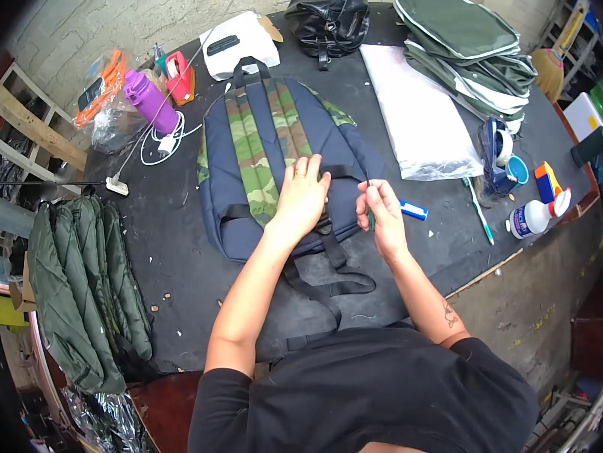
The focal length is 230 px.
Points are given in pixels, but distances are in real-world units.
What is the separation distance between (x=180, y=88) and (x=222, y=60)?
0.155 metres

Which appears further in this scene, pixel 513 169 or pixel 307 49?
pixel 307 49

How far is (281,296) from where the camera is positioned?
0.437 m

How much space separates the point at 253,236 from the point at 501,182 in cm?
51.6

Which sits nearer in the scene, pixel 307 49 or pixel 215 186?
pixel 215 186

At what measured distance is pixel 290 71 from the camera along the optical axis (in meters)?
0.584

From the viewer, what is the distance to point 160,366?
41.2 centimetres

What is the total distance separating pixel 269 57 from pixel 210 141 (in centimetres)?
34.3

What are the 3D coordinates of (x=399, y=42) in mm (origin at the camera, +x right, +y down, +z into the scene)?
(349, -678, 598)

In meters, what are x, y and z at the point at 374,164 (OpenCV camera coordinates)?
(0.142, -0.121, 0.430)

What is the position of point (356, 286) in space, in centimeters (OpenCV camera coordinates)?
(10.2, 11.2, 41.4)

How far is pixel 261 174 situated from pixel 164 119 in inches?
16.02

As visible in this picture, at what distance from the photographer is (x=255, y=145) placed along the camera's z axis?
426 mm

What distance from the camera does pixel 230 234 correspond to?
40.8cm

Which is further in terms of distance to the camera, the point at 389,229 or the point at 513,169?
the point at 513,169

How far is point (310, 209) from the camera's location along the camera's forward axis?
0.348 metres

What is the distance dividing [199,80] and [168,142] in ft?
0.911

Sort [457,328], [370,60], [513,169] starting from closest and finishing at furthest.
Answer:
[457,328]
[513,169]
[370,60]

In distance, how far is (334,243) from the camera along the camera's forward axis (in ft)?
1.370

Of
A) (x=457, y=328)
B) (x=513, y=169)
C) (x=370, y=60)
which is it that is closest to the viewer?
(x=457, y=328)

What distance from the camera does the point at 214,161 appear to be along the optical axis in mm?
446

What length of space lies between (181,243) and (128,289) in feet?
0.634

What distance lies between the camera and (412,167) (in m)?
0.457
